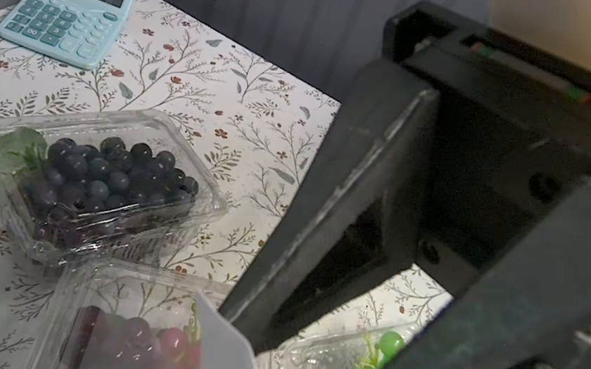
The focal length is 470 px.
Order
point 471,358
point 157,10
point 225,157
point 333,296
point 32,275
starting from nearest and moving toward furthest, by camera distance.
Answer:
point 471,358, point 333,296, point 32,275, point 225,157, point 157,10

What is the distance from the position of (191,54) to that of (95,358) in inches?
19.00

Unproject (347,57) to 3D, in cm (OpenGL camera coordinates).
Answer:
(7.8, 18.3, -75.9)

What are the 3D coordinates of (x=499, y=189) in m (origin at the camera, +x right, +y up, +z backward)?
(0.047, -0.001, -0.114)

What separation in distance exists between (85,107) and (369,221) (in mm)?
471

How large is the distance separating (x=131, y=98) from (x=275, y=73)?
24.0 centimetres

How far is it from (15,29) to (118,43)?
0.125 m

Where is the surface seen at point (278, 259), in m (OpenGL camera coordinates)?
(-0.004, -0.016, -0.110)

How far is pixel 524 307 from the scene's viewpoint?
8.6 centimetres

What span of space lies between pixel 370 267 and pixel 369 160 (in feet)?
0.136

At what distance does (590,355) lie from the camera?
0.103m

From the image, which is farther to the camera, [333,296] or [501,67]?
[333,296]

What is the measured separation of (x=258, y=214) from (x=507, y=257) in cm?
42.4

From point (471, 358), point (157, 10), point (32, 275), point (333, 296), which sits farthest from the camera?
point (157, 10)

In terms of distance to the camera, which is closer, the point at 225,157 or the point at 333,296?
the point at 333,296

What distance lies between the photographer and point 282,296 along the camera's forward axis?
0.372ft

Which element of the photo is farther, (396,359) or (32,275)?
(32,275)

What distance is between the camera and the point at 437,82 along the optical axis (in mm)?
117

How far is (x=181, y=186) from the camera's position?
0.396 metres

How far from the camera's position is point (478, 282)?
90mm

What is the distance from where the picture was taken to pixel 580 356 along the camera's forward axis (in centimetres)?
10.0

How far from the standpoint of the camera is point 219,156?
0.547 metres

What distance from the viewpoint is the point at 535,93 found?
0.109 metres
